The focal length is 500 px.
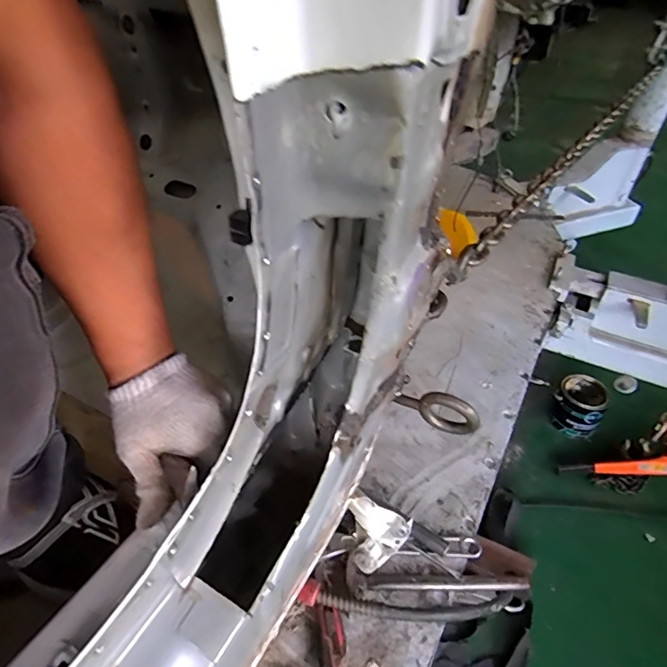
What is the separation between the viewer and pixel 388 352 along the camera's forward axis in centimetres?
41.3

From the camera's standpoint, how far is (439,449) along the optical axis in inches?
40.76

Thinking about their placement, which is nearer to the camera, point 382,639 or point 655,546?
point 382,639

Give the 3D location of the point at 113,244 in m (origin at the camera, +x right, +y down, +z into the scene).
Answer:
(-0.155, -0.063, 0.354)

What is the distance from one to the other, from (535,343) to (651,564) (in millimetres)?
694

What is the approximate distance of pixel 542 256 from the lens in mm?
1600

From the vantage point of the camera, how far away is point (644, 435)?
1605 millimetres

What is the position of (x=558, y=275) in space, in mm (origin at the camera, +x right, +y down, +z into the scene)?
(670, -173, 1498)

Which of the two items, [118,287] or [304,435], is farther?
[304,435]

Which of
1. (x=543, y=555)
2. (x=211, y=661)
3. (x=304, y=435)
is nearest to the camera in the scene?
(x=211, y=661)

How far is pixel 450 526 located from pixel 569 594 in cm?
67.5

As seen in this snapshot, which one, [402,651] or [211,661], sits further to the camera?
[402,651]

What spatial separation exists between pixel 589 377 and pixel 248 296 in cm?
144.2

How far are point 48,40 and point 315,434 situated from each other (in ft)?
1.541

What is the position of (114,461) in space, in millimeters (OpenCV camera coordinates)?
(-252, 147, 580)

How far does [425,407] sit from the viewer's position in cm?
58.0

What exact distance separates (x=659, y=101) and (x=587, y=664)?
1.830 metres

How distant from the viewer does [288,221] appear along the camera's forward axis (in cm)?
34.3

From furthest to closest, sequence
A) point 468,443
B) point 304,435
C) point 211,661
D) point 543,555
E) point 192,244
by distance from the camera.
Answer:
point 543,555 > point 468,443 > point 192,244 > point 304,435 > point 211,661

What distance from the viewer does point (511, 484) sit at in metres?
1.536

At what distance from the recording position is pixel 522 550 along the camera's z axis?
1.409 meters

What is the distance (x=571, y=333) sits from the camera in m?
1.521

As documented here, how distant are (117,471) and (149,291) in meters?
0.281
